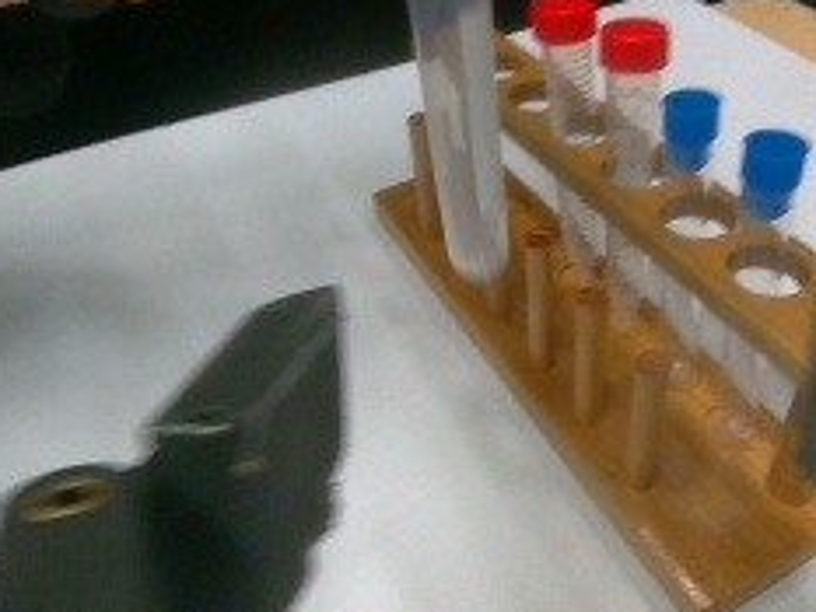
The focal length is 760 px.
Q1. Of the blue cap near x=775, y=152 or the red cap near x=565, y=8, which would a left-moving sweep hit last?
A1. the red cap

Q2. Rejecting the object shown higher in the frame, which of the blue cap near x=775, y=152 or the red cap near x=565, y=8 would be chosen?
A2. the blue cap

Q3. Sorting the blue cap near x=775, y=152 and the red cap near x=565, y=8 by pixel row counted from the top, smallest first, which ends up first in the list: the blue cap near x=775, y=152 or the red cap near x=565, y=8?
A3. the red cap

